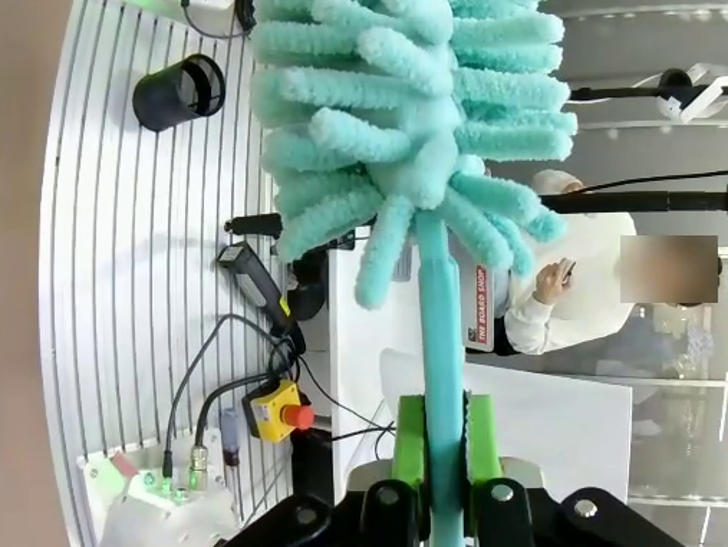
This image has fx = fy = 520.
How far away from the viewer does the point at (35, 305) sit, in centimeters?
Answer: Depth: 38.8cm.
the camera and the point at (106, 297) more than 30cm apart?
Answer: yes
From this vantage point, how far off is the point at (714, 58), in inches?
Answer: I'd estimate 75.3in.
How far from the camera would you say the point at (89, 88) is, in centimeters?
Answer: Roughly 56.1cm from the viewpoint.
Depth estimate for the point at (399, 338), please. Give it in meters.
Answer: Looks like 0.983m.
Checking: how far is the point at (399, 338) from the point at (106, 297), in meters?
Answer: They're about 0.562m apart.
